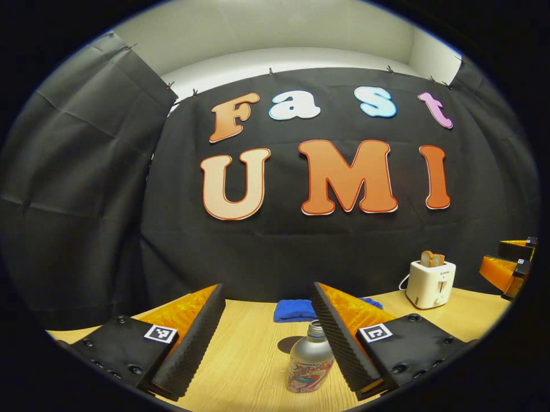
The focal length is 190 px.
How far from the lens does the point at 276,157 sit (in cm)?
64.3

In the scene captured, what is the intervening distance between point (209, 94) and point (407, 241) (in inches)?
48.84

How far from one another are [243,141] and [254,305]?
732mm

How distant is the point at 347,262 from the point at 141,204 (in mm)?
932

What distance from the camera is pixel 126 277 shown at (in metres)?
0.55

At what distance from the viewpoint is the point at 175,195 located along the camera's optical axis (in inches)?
27.54

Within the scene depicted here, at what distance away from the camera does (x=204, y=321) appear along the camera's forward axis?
0.271ft

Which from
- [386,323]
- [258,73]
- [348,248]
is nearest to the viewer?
[386,323]

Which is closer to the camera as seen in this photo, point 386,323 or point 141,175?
point 386,323

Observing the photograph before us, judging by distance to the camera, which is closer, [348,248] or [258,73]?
[348,248]

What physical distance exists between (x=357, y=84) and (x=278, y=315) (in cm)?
116.1

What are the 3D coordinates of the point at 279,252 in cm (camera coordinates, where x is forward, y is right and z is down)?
(59.9, 1.8, 17.9)

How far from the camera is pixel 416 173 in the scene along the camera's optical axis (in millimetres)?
542

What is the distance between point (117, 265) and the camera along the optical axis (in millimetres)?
522

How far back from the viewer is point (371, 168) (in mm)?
579

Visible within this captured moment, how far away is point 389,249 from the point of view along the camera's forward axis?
1.841 ft

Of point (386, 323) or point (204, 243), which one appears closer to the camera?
point (386, 323)

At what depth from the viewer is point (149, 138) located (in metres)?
0.77

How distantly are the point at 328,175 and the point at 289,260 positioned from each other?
1.154 ft

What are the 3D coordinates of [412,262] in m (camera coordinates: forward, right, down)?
(0.505, 0.514, 0.230)

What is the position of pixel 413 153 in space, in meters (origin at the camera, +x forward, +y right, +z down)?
(0.548, 0.559, -0.242)

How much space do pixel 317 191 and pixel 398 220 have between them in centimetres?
33.6

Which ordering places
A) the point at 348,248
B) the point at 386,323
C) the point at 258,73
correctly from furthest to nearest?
1. the point at 258,73
2. the point at 348,248
3. the point at 386,323
